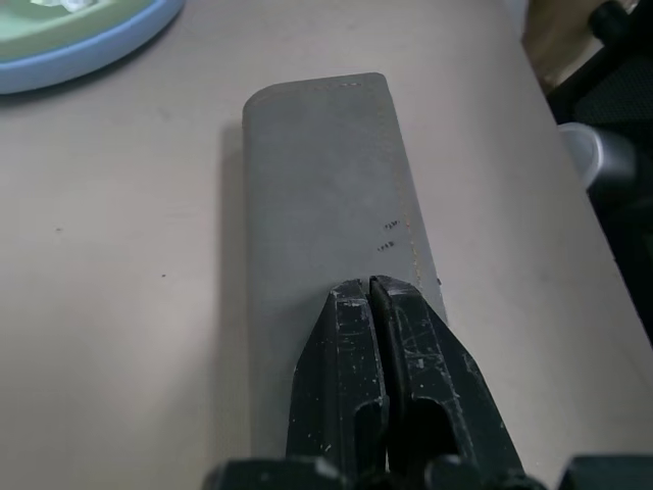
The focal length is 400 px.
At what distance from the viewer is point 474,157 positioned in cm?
16.4

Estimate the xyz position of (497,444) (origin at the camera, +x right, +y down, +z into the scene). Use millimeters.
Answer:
(23, 27, 54)

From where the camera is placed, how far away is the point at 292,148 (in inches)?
4.97

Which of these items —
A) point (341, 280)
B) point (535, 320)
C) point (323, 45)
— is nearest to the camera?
point (341, 280)

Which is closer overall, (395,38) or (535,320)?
(535,320)

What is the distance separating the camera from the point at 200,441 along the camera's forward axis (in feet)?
0.381

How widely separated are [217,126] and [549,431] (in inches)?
6.50

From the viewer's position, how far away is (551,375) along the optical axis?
0.126 metres

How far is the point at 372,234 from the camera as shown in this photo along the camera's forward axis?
0.111 m

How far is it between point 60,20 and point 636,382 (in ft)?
0.820

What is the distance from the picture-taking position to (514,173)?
0.163m

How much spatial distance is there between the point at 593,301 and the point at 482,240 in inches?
1.68

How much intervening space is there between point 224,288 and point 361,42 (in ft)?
0.457

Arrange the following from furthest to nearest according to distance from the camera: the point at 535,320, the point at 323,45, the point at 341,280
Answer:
the point at 323,45 → the point at 535,320 → the point at 341,280

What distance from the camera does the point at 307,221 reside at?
0.373 feet

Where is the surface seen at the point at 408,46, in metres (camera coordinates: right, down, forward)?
(0.040, -0.098, 0.195)

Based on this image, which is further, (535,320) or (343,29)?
(343,29)

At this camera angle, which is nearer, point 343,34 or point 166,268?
point 166,268

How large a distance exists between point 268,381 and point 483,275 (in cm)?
8.4

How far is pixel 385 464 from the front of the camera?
0.062 metres

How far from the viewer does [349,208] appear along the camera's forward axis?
0.377 ft

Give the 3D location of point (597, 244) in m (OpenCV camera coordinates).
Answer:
(0.102, -0.001, 0.150)
